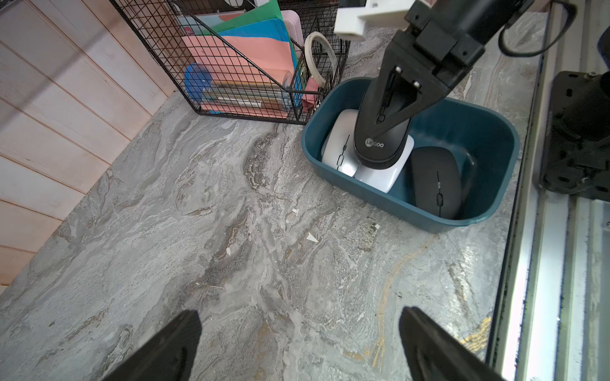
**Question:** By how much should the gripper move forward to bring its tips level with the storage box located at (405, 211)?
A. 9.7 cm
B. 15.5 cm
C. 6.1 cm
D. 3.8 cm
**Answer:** B

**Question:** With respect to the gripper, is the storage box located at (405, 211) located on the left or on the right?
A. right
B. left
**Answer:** A

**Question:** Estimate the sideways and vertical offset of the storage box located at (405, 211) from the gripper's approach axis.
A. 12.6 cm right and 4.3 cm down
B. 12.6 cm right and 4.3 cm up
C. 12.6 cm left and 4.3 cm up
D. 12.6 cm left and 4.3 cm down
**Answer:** A

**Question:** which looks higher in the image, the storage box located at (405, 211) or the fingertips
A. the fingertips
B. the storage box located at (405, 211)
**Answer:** B

